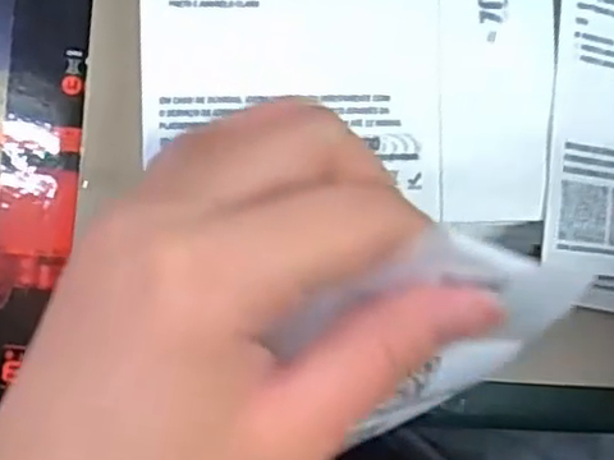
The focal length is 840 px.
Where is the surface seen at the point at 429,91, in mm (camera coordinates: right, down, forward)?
(33, -38, 230)

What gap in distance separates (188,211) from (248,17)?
0.292ft

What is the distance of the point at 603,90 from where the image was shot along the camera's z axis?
0.803 ft

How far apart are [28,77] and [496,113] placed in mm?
137

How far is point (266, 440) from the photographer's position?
15.3cm

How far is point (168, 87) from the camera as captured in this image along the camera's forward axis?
0.219 meters

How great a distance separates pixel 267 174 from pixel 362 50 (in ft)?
0.264

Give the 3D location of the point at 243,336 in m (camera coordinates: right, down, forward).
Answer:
(-0.011, 0.018, 0.142)

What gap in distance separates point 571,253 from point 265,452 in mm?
123

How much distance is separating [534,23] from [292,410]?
138mm

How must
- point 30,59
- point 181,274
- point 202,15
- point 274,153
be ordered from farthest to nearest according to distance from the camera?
point 30,59, point 202,15, point 274,153, point 181,274

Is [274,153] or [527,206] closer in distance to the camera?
[274,153]

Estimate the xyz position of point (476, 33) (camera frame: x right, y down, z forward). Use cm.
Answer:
(4.6, -5.4, 23.1)

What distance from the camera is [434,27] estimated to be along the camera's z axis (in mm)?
228

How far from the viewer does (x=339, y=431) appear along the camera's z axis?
16.0 centimetres

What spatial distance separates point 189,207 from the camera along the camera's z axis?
0.150 m

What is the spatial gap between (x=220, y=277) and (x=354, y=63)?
105 mm

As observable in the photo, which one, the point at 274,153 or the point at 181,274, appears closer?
the point at 181,274

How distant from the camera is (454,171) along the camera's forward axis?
0.234 metres

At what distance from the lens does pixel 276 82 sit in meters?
0.224

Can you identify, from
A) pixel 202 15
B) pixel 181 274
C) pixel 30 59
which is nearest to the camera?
pixel 181 274

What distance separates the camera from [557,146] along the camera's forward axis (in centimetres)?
23.9

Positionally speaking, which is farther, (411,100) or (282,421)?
(411,100)
